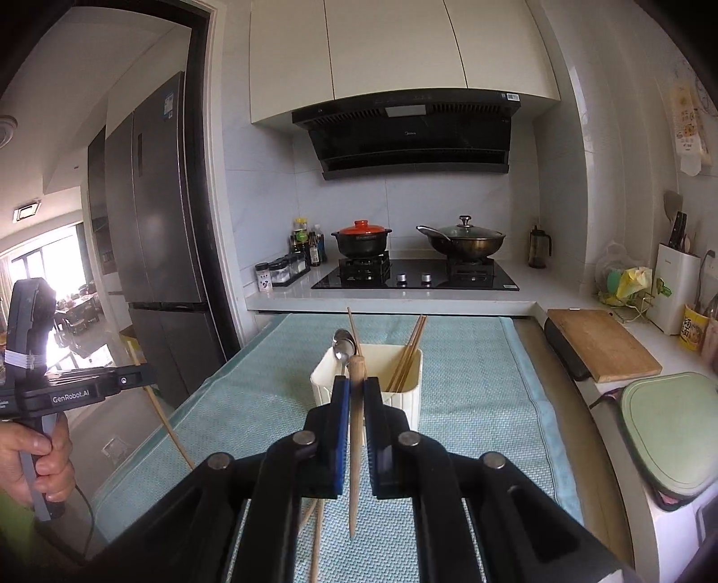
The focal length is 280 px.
how far is the red-lidded pot @ [361, 240] from the wok @ [462, 240] in real life
I need it in cm. Number only.
Answer:
39.3
Quick check: how far is the fridge @ [157, 224] from the metal spoon @ [344, 346], in cm? Number only.
Answer:
108.8
I'd like the distance from the camera to the wok @ [462, 240]. I need it in cm. Number only.
Answer:
90.3
Compute the depth of the fridge @ [157, 224] in camera coordinates. I need it in cm. Number only.
Answer:
96.0
Does the camera see the hob @ [415, 280] from a shorter distance than the teal cloth @ [471, 385]?
Answer:
no
is the cream utensil holder @ [406, 397] behind the point at [206, 324] depth-wise
Answer:
no
From this vantage point, how far off is the red-lidded pot @ [361, 240], in cm? Number only.
Answer:
107.0
